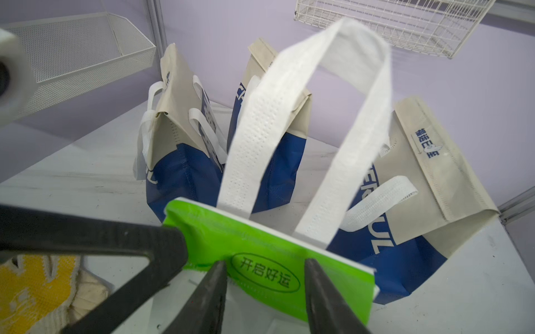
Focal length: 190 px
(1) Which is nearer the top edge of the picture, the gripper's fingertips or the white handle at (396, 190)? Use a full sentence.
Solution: The white handle at (396, 190) is closer to the top edge than the gripper's fingertips.
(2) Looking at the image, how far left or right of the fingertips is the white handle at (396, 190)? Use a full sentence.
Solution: The horizontal offset in the image from the tool tip to the white handle at (396, 190) is 14.8 cm to the right.
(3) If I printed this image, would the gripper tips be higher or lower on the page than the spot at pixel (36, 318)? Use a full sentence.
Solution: In the image, the gripper tips appear higher than the spot at pixel (36, 318).
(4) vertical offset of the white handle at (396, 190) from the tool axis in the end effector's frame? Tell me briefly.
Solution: It's 3.3 cm down in the gripper's frame.
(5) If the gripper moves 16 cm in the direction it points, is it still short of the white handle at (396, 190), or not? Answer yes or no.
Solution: no
